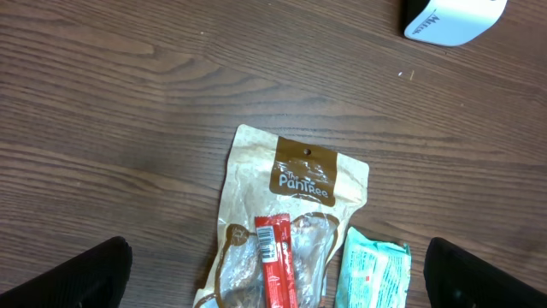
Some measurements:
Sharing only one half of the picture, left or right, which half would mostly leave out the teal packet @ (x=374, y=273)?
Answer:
Left.
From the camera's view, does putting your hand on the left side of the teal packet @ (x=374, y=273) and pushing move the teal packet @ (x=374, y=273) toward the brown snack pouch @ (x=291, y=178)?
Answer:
No.
